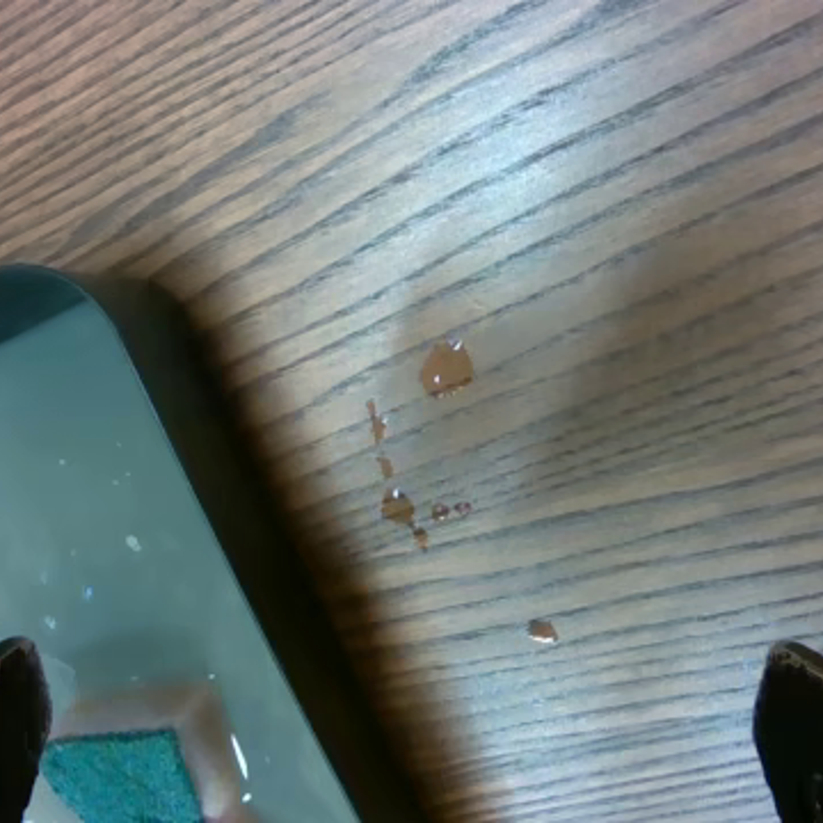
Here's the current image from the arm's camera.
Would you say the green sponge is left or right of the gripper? left
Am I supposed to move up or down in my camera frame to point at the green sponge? down
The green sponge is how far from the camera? 21.9 centimetres
